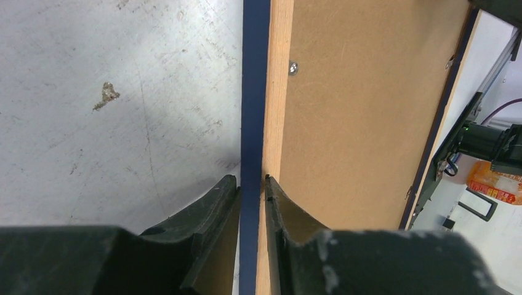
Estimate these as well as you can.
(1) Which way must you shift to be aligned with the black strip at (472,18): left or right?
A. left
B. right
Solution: B. right
